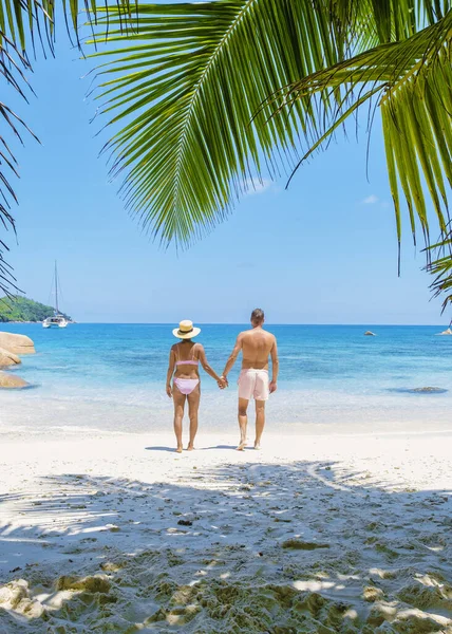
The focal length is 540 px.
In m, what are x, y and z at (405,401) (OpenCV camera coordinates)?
(5.04, 2.36, 15.06)

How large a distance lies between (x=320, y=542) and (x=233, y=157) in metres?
2.11

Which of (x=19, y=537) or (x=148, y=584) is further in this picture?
(x=19, y=537)

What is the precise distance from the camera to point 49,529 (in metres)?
3.22

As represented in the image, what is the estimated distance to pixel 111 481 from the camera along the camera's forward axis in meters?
4.77

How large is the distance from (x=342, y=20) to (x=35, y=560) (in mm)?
2783

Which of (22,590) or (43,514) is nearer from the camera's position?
(22,590)

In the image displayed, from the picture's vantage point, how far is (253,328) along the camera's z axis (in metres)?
6.62

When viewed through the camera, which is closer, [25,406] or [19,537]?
[19,537]

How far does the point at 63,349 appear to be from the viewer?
41438mm

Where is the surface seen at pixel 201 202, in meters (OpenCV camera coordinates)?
(-0.13, -0.61, 2.84)

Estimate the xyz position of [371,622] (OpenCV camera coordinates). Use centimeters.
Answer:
(55, 115, 201)

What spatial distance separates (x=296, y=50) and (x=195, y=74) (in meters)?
0.47

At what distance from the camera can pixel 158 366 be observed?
94.0ft

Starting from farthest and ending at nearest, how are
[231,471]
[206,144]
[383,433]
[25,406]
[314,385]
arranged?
1. [314,385]
2. [25,406]
3. [383,433]
4. [231,471]
5. [206,144]

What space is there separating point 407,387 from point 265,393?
13375 mm

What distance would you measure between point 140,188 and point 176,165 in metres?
0.24

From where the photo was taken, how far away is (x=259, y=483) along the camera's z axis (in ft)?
15.6

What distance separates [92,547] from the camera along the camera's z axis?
9.39 feet

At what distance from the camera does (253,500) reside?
4098mm

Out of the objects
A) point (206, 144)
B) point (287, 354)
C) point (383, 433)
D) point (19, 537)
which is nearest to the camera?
point (206, 144)

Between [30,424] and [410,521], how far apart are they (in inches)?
332

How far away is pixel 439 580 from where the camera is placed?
94.0 inches
